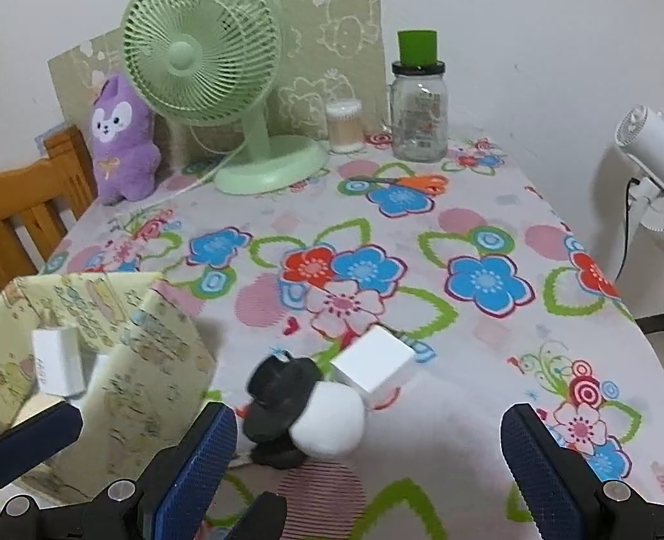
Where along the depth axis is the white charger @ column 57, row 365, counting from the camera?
26.8 cm
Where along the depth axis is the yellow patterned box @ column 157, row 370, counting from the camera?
22.6 cm
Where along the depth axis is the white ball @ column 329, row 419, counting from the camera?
22.6 cm
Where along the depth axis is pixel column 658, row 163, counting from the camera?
48.3 cm
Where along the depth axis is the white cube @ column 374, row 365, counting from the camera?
25.7 cm
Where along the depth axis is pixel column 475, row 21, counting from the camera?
52.9 cm
